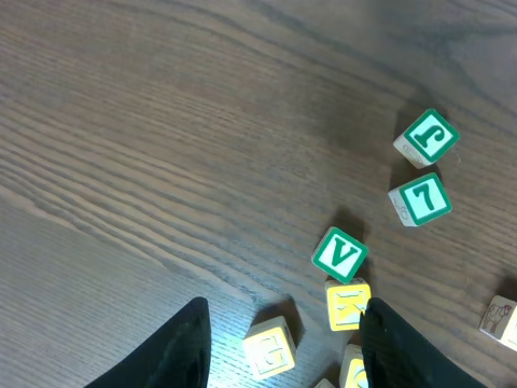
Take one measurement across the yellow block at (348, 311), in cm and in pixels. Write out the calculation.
Physical span ≈ 3.1 cm
Edge pixels: (348, 285), (348, 330)
Span in pixels = 330 - 285 = 45 px
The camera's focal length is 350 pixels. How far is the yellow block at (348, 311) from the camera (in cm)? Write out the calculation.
Depth = focal length × physical span / span in pixels = 350 × 3.1 / 45 = 24.1 cm
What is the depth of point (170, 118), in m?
0.295
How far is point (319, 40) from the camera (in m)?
0.293
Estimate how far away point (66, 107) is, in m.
0.302
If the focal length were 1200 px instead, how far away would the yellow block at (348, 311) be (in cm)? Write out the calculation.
Depth = focal length × physical span / span in pixels = 1200 × 3.1 / 45 = 82.7 cm
